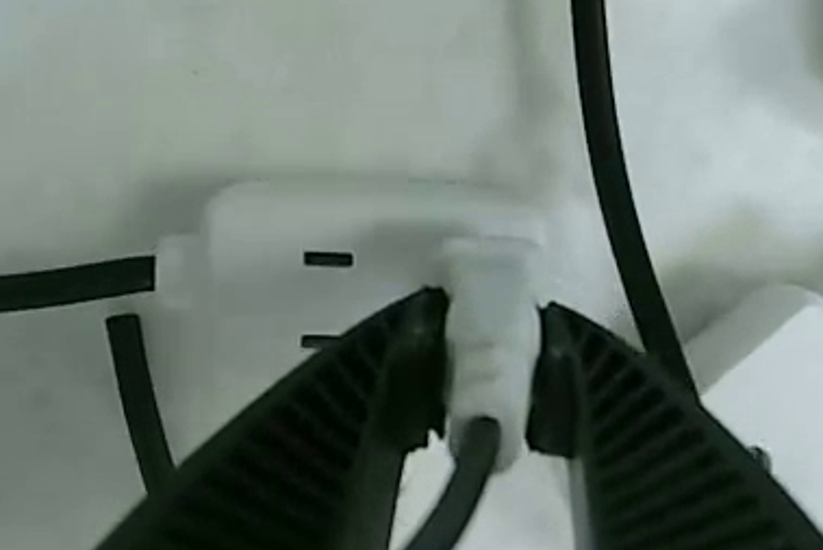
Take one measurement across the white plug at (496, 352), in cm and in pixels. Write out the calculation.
Physical span: about 1.1 cm
Endpoints: (449, 353), (538, 352)
Span in pixels = sqrt((538 - 449)^2 + (353 - 352)^2) = 89 px
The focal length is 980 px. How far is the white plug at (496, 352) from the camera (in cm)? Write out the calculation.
Depth = focal length * physical span / span in pixels = 980 * 1.1 / 89 = 12.1 cm
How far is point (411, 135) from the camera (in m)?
0.159
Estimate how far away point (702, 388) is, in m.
0.142
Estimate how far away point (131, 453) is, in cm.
15.8
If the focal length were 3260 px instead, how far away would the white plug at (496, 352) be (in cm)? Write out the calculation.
Depth = focal length * physical span / span in pixels = 3260 * 1.1 / 89 = 40.3 cm
